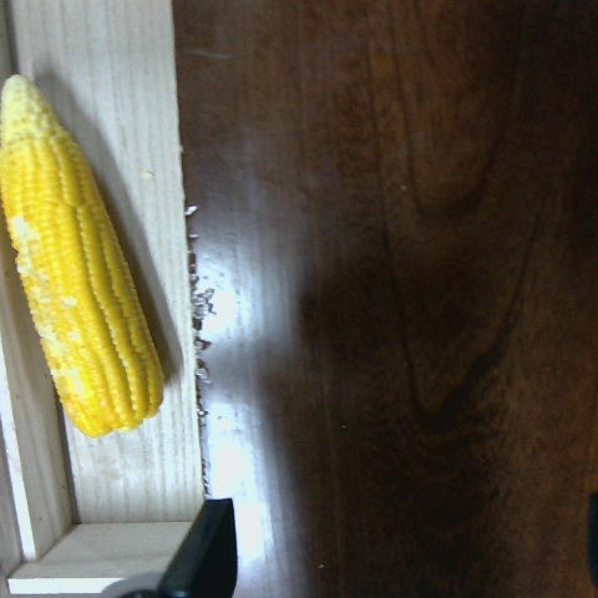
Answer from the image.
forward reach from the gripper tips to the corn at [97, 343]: 8.4 cm
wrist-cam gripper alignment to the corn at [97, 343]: 12.3 cm to the left, 3.1 cm up
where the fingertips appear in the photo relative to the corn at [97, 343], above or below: below
